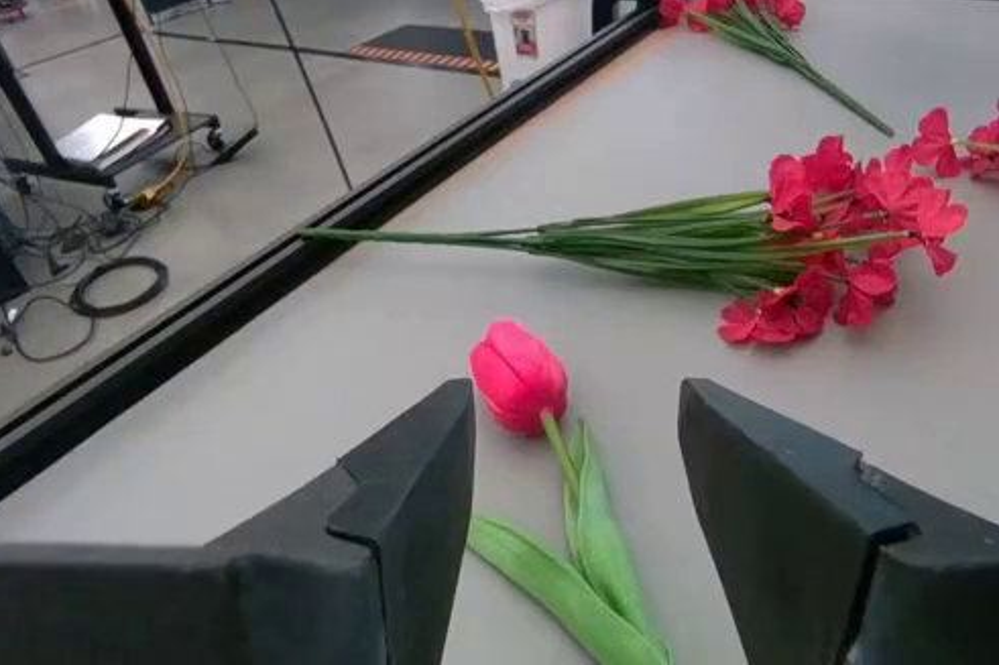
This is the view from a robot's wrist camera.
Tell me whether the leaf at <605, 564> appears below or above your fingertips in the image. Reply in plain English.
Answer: The leaf at <605, 564> appears below the fingertips in the image.
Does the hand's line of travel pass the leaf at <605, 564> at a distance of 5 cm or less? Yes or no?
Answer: no
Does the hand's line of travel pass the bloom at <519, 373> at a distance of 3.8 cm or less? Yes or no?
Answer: no
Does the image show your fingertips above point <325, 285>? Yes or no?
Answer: No.
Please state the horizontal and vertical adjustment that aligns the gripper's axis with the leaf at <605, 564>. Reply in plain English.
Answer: In the end effector's frame, pointing the fingers straight at the leaf at <605, 564> calls for a shift of 1.6 cm right and 8.4 cm down.
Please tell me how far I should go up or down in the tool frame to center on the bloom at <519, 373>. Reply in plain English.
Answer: In the gripper frame, the vertical correction needed to align with the bloom at <519, 373> is 4.7 cm down.
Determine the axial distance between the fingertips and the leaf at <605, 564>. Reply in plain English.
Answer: The leaf at <605, 564> lies ahead of the gripper tips, along the gripper axis, by 6.1 cm.
